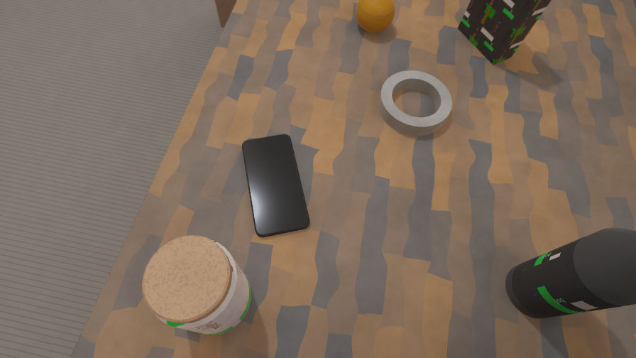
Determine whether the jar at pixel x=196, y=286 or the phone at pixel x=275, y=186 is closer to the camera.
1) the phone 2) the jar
2) the jar
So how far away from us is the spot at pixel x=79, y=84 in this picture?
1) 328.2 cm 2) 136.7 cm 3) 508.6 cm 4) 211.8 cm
2) 136.7 cm
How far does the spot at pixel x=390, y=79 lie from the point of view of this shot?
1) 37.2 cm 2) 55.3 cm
2) 55.3 cm
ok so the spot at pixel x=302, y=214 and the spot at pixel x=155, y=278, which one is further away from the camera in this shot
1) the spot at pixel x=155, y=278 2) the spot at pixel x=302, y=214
2) the spot at pixel x=302, y=214
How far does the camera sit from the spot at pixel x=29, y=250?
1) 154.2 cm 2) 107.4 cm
2) 107.4 cm
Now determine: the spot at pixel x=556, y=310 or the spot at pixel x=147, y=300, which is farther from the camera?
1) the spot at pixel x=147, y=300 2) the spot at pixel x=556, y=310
2) the spot at pixel x=556, y=310
